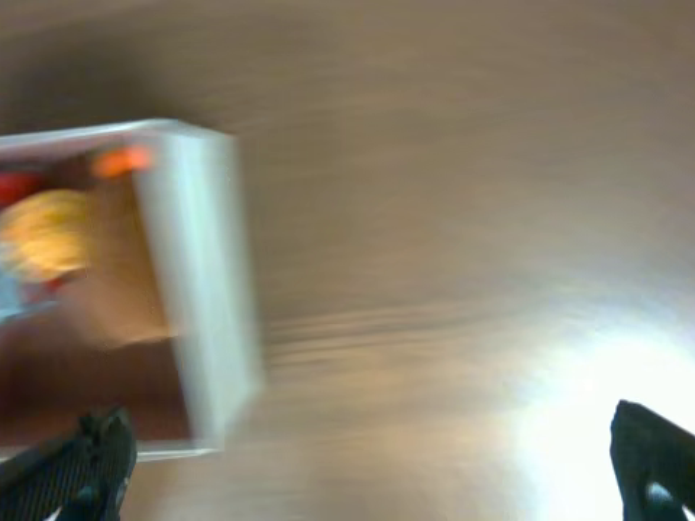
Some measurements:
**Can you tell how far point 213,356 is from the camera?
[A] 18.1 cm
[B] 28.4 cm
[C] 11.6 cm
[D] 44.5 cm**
B

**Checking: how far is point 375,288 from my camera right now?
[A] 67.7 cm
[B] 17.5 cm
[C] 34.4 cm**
C

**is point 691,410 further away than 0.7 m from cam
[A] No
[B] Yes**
A

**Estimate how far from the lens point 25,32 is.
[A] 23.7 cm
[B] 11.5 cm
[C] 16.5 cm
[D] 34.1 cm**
D

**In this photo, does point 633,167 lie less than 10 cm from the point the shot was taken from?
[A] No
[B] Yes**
A

